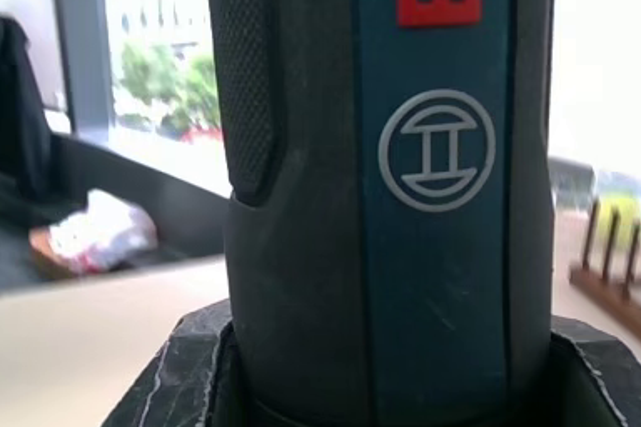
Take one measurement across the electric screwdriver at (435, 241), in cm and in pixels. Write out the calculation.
True size ≈ 3.6 cm
Endpoints: (226, 241), (551, 241)
Apparent size = 551 - 226 = 325 px
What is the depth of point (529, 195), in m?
0.067
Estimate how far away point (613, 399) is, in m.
0.068
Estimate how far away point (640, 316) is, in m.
0.572
